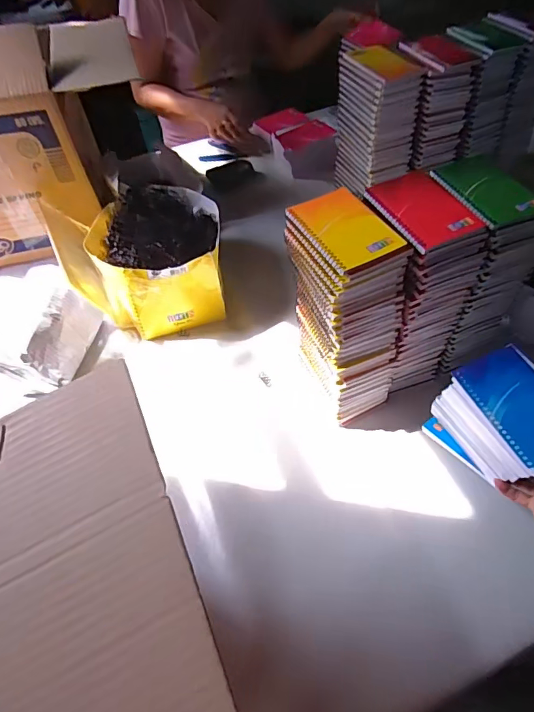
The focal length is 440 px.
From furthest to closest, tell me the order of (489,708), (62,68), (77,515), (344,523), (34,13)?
(34,13), (489,708), (62,68), (344,523), (77,515)

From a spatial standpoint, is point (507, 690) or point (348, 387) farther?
point (507, 690)

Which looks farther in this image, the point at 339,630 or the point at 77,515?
the point at 339,630

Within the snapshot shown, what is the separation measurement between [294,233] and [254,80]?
0.983 meters

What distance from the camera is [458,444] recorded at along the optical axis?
554 mm

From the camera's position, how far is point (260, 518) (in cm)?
55.9

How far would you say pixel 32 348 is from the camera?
0.660 metres

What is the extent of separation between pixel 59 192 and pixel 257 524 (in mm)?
680

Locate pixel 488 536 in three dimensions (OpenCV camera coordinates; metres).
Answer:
(0.281, 0.228, 0.531)

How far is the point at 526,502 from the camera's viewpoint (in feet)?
1.524

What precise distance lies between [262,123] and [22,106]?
1.931ft

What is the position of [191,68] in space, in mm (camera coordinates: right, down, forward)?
(-181, -713, 1158)

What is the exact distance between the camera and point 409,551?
21.49 inches

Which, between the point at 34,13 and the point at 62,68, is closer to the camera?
the point at 62,68

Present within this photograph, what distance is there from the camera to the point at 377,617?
49.7 centimetres

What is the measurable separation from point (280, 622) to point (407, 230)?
1.538 ft

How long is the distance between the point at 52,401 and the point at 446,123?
2.612ft

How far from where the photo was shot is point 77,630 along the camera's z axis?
25.7cm

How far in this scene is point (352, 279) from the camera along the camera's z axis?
0.466 metres

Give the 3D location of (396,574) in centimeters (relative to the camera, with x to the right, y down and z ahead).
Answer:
(16.3, 27.4, 53.1)

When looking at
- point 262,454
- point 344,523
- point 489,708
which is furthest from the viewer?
point 489,708

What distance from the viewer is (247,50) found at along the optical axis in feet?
4.075

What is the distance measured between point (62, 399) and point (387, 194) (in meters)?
0.420
